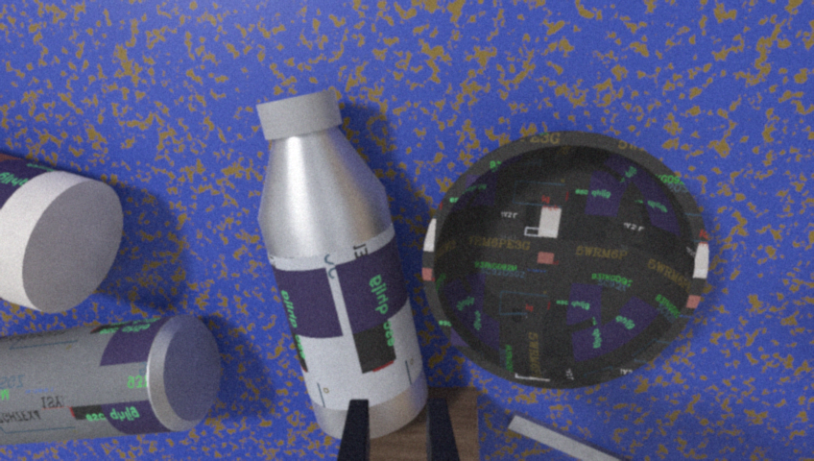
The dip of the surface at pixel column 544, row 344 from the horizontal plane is 61 deg.
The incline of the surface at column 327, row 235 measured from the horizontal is 17 deg.
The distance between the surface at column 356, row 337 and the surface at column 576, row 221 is 4 in.
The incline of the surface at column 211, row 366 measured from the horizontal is 90 deg.
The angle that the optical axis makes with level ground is 70 deg.
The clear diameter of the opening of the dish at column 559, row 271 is 4 in.
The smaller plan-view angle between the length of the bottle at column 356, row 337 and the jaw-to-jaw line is 79 deg.
